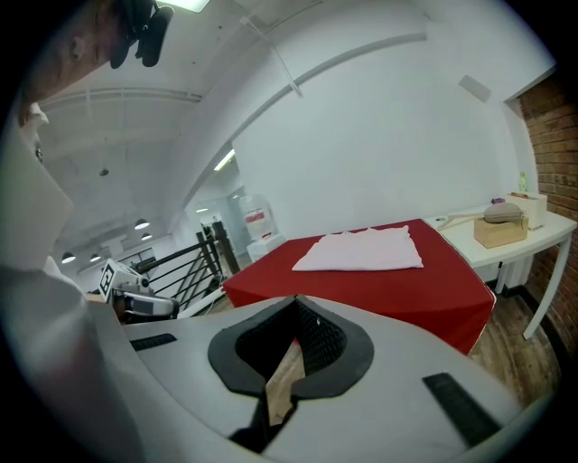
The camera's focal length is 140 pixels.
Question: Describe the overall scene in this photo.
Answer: A wide-angle view of a bright indoor room with white walls, seen from just behind a gripper. A table draped in coloured cloth has a pale piece of fabric spread on it, and a white table to the right holds a few items near a brick wall. On the left there are dark railings, and part of a person is visible at the edge.

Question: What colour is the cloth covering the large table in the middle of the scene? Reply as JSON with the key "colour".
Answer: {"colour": "red"}

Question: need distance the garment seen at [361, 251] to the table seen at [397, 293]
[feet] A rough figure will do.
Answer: approx. 1 foot

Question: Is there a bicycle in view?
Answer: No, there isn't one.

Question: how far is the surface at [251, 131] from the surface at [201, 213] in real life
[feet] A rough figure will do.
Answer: approx. 12 feet

